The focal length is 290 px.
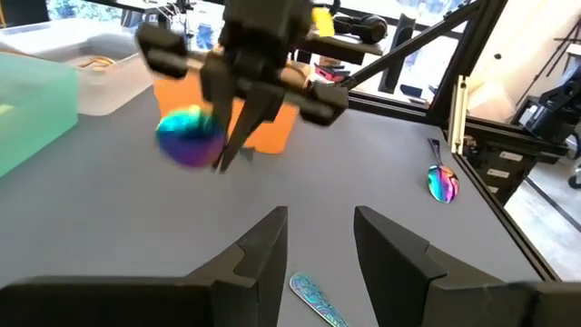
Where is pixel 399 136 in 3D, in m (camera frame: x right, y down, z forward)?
(0.190, -0.054, 0.523)

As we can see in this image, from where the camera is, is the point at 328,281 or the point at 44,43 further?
the point at 44,43

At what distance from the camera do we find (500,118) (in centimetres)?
276.6

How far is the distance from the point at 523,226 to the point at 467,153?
1.595 m

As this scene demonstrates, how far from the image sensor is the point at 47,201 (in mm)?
260

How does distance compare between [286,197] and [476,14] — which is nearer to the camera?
[286,197]

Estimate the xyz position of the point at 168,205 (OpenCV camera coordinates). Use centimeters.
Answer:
(-12.1, 3.8, 28.4)

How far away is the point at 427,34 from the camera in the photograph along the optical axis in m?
0.514

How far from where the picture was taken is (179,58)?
0.244m

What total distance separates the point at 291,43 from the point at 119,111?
1.007ft

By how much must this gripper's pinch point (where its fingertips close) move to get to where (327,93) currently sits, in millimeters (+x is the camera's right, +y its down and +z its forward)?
(19, -81, 140)

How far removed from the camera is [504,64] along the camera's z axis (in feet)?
8.516

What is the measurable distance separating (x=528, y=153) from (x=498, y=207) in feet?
0.992

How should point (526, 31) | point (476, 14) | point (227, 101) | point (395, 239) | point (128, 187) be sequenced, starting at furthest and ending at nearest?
point (526, 31) > point (476, 14) > point (128, 187) > point (227, 101) > point (395, 239)

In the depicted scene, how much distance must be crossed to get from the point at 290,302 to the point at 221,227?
94 millimetres

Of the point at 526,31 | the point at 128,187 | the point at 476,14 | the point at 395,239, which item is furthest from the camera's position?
the point at 526,31

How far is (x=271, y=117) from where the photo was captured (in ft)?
0.833

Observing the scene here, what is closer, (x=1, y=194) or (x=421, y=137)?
(x=1, y=194)

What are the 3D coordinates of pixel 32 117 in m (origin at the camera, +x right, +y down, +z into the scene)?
(-0.263, -0.050, 0.293)

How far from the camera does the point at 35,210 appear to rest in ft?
0.820

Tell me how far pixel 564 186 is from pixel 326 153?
9.547ft

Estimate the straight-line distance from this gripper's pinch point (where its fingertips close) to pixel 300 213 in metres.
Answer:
0.202

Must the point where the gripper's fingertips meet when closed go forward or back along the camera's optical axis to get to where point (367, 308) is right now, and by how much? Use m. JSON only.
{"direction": "forward", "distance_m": 0.122}

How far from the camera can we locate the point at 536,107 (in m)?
0.632

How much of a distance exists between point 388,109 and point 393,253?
0.561 metres

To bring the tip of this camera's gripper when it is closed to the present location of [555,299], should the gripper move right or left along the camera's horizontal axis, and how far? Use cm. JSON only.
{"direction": "right", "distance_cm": 2.2}

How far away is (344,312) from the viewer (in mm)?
224
